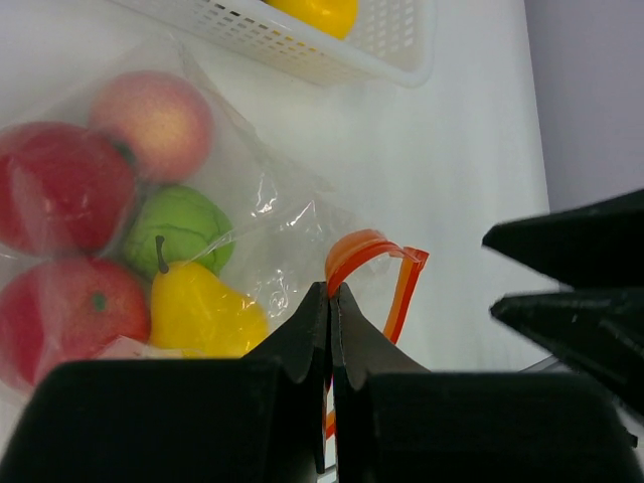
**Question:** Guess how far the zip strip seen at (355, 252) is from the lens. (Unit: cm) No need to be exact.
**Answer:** Somewhere near 13 cm.

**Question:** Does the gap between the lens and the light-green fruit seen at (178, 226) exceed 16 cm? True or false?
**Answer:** true

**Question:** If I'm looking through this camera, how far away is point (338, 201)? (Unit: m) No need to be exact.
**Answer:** Point (338, 201) sits about 0.39 m away.

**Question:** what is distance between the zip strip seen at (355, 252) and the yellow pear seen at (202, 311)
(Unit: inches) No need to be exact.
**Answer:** About 5 in.

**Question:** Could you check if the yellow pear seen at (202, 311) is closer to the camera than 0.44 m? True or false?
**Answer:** true

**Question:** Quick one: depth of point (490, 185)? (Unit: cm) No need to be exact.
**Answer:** Maybe 56 cm.

